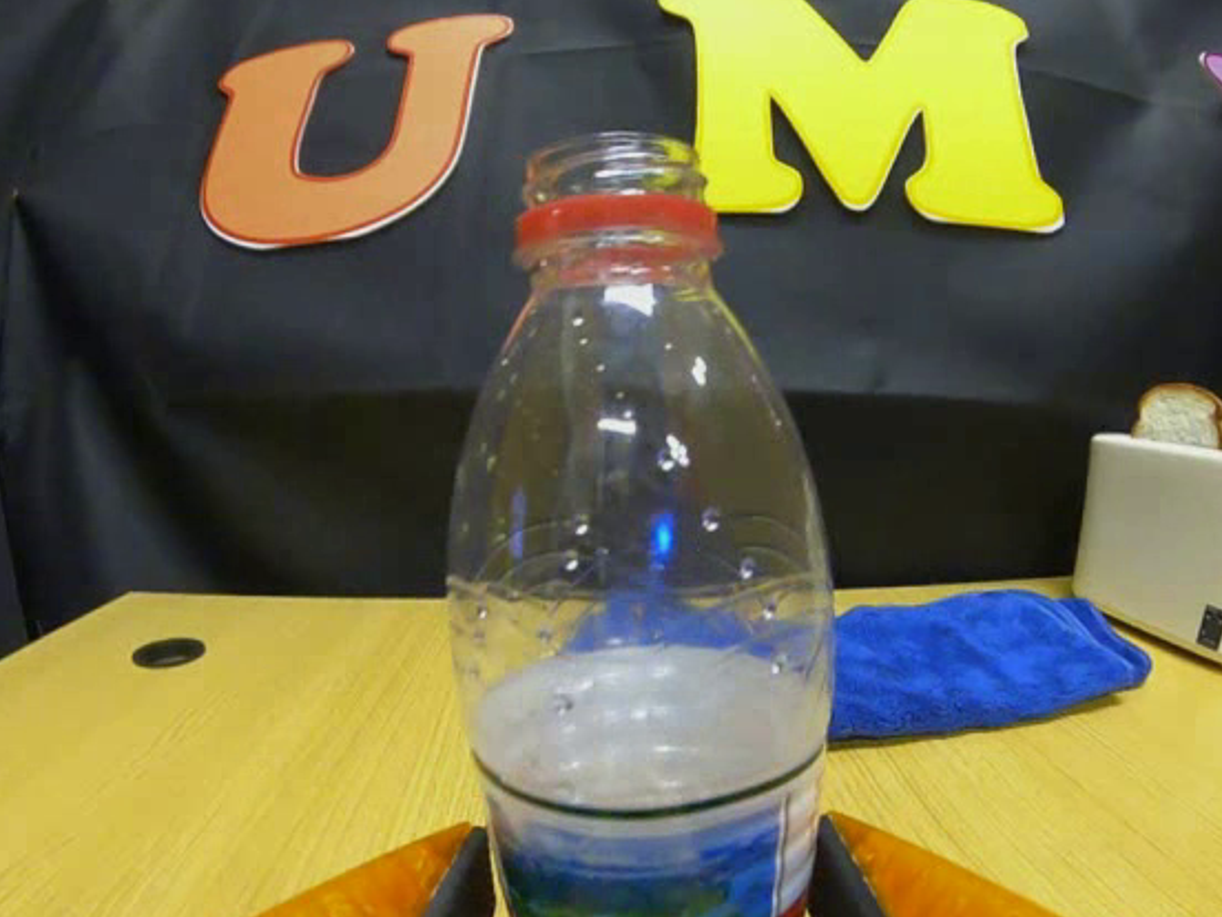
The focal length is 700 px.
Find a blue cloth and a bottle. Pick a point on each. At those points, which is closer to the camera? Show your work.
Blue cloth: pixel (975, 661), depth: about 34.5 cm
Bottle: pixel (638, 572), depth: about 8.3 cm
Compare the depths: 8.3 < 34.5
Closer: bottle
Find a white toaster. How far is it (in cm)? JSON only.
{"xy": [1209, 528], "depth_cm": 35.7}
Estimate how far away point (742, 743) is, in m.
0.088
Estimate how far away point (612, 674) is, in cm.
8.5
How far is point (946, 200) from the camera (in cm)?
46.6
